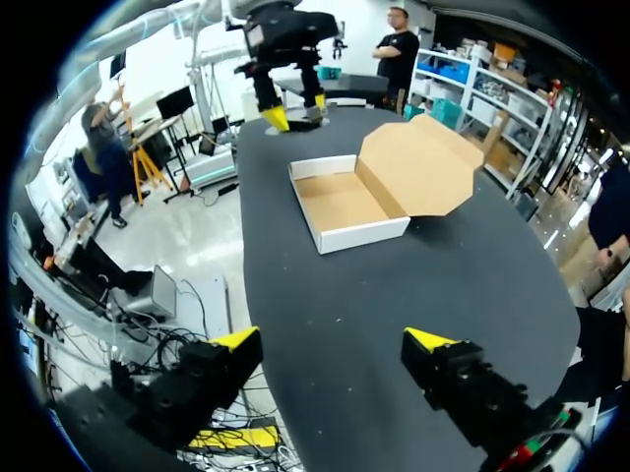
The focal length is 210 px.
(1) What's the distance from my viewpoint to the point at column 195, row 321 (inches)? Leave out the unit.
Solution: 33.0
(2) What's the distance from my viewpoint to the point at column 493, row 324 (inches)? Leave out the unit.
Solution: 9.0
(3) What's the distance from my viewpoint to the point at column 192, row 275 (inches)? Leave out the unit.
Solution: 43.3
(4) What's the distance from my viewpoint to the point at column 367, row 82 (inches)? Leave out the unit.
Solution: 44.2
